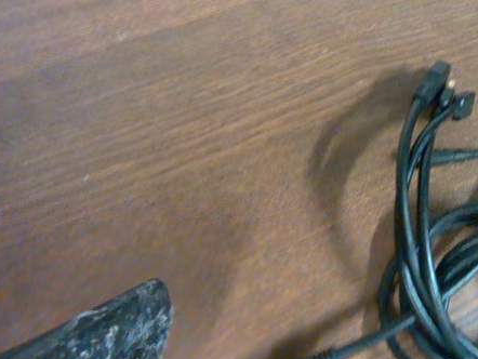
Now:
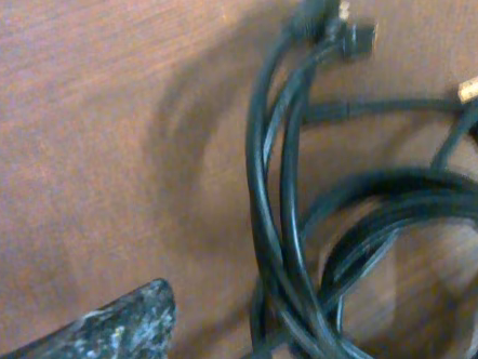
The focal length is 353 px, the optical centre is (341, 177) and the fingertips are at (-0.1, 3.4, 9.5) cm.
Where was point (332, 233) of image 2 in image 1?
[438, 250]
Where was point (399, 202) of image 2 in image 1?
out of view
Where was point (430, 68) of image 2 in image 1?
out of view
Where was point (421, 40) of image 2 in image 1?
out of view
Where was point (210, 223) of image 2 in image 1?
[349, 232]
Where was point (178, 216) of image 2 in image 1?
[327, 226]
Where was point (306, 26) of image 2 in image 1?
[430, 94]
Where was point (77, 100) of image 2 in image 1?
[261, 139]
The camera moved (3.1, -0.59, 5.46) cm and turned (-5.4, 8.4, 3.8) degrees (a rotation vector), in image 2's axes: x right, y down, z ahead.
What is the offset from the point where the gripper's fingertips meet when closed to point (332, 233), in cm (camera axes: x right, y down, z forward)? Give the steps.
Match in image 1: (438, 250)
Lens distortion: small
With the camera's turn undone = (438, 250) rotated by (5.4, -8.4, -3.8) degrees = (386, 210)
Parallax in x = 386 − 332 = 54 px
Pixels from centre = 386 − 341 = 45 px
Depth = (focal length × move right − pixels from centre × move ahead) ÷ parallax = (353 × 3.1 − 45 × 5.46) ÷ 54 = (1094.3 − 245.7) ÷ 54 = 848.6 ÷ 54 = 15.7 cm
Right of the camera = (x − centre x) × depth ÷ focal length = (332 − 341) × 15.7 ÷ 353 = -0.4 cm
Down from the camera = (y − centre y) × depth ÷ focal length = (233 − 177) × 15.7 ÷ 353 = 2.5 cm
From the fingertips = (right, down, depth) − fingertips = (-0.4, 2.5, 15.7) − (-0.1, 3.4, 9.5) = (-0.3, -0.9, 6.2) cm
Between the fingers? no
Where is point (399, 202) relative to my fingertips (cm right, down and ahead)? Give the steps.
Match in image 1: out of view, so can't triangulate
Depth by eye ≈ 13.0 cm
Right of the camera = (x − centre x) × depth ÷ focal length = (399 − 341) × 13.0 ÷ 353 = 2.1 cm
Down from the camera = (y − centre y) × depth ÷ focal length = (202 − 177) × 13.0 ÷ 353 = 0.9 cm
From the fingertips = (right, down, depth) − fingertips = (2.1, 0.9, 13.0) − (-0.1, 3.4, 9.5) = (2.2, -2.5, 3.5) cm
Between the fingers? no
